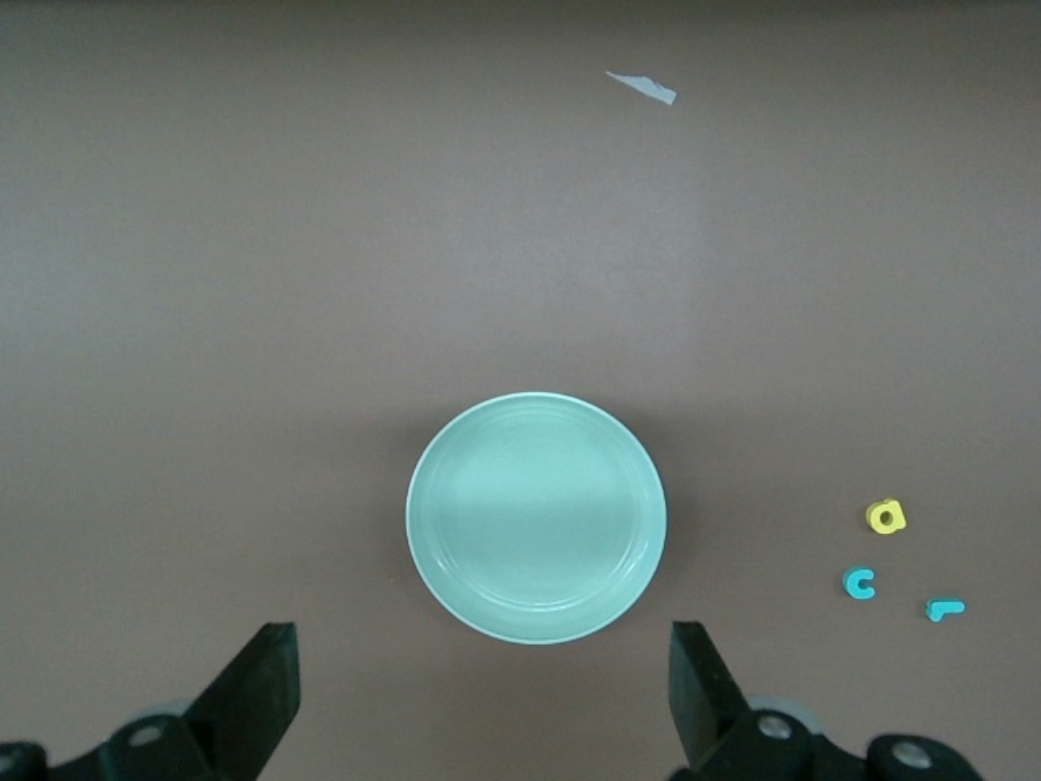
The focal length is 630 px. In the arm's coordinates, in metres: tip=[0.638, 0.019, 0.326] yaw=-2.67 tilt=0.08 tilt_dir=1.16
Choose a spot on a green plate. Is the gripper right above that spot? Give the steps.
Green plate: at (534, 518)
Where the gripper would land: (538, 419)
Error right in the picture: about -0.005 m
Error up in the picture: about -0.080 m
Picture right, in the arm's axes = (cos(yaw), sin(yaw)) = (cos(-2.67), sin(-2.67)) = (-0.891, -0.454)
Picture up, in the arm's axes = (-sin(yaw), cos(yaw)) = (0.454, -0.891)
Move = error right * picture right + error up * picture up = -0.005 * (-0.891, -0.454) + (-0.080) * (0.454, -0.891) = (-0.032, 0.074) m
Goal = tip + move = (0.638, 0.019) + (-0.032, 0.074) = (0.606, 0.093) m
Length of the move = sqrt((-0.032)^2 + 0.074^2) = 0.081 m
Lined up (within 0.02 m)? 0.081 >= 0.02, so no
